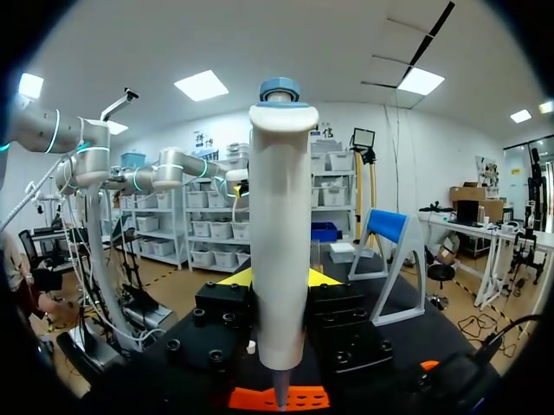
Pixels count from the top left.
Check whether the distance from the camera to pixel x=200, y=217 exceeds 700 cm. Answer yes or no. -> No.
